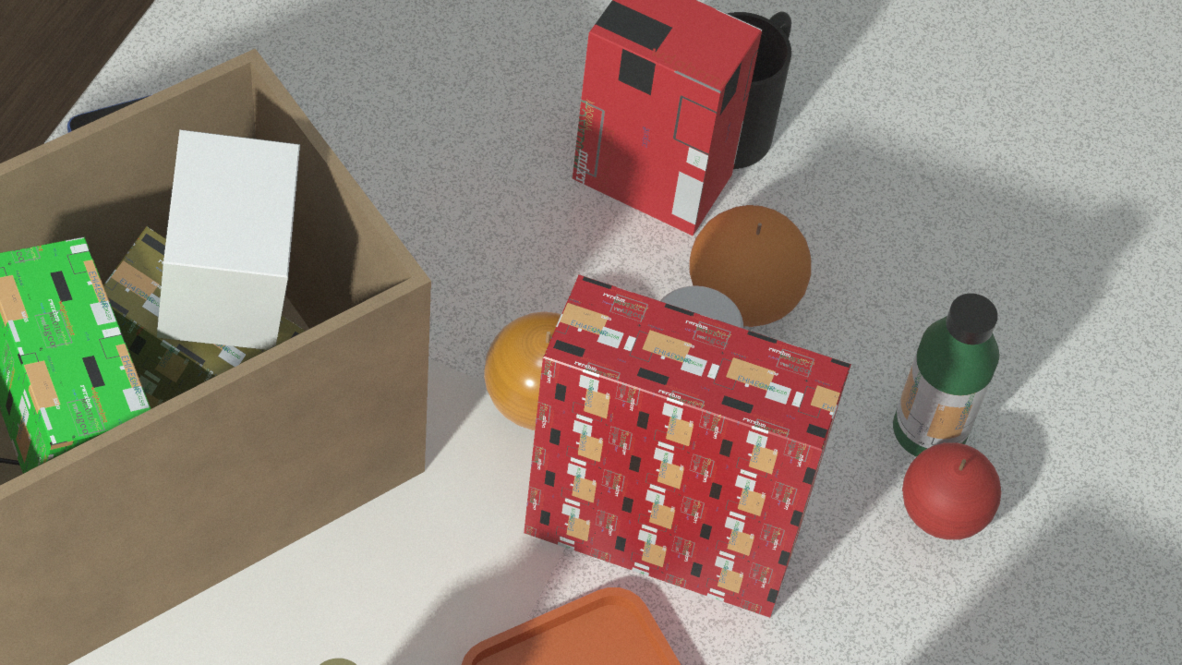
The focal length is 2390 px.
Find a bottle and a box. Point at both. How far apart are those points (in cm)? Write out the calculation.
Bottle: pixel (948, 376), depth ≈ 150.1 cm
Box: pixel (678, 443), depth ≈ 138.0 cm
Difference across the image ≈ 17.8 cm
Depth difference = 150.1 - 138.0 = 12.1 cm
Straight-line distance = sqrt(difference across the image^2 + depth difference^2) = sqrt(17.8^2 + 12.1^2) = 21.5 cm
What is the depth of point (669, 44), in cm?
155.3
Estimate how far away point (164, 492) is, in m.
1.368
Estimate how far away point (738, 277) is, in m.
1.574
